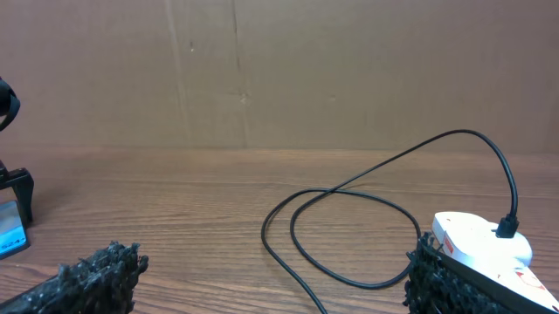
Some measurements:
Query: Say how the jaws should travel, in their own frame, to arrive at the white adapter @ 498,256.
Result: Shift 8.0 inches right, 4.8 inches down and 5.0 inches forward.
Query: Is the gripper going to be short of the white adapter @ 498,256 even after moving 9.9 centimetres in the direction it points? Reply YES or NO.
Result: YES.
